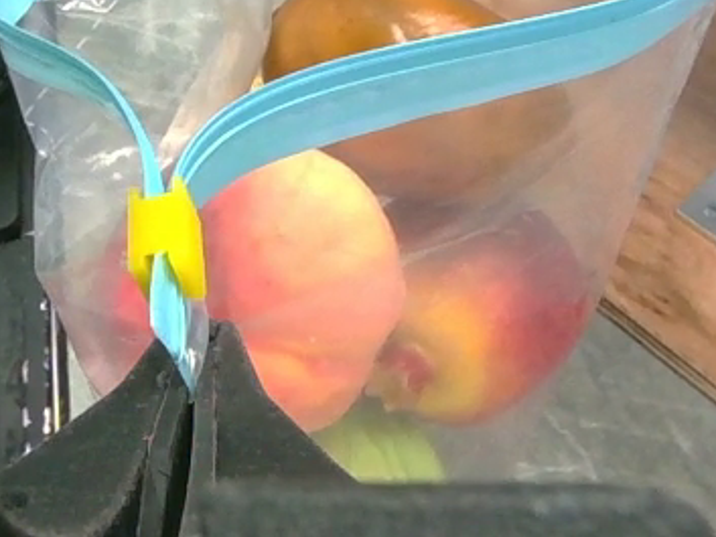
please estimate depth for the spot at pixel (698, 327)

15.3 in.

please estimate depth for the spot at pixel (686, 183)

17.0 in.

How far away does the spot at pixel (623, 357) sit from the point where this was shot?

15.4 in.

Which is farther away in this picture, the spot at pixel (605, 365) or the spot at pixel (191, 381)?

The spot at pixel (605, 365).

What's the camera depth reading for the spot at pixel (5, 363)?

13.8 in.

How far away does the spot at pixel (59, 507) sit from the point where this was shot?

2.8 in.

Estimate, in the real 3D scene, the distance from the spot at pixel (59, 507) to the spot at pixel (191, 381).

1.6 in.

